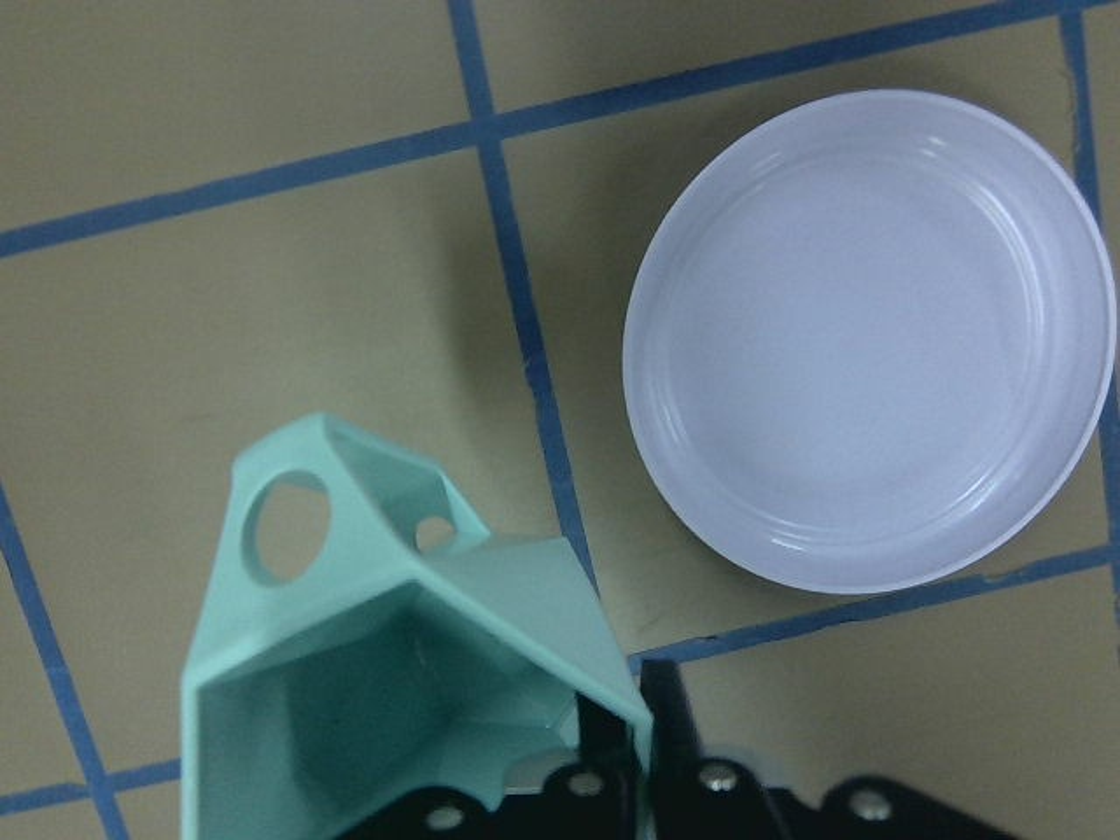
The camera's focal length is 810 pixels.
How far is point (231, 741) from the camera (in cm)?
14.6
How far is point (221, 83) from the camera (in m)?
0.32
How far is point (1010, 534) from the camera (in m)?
0.34
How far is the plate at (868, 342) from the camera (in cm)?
32.3
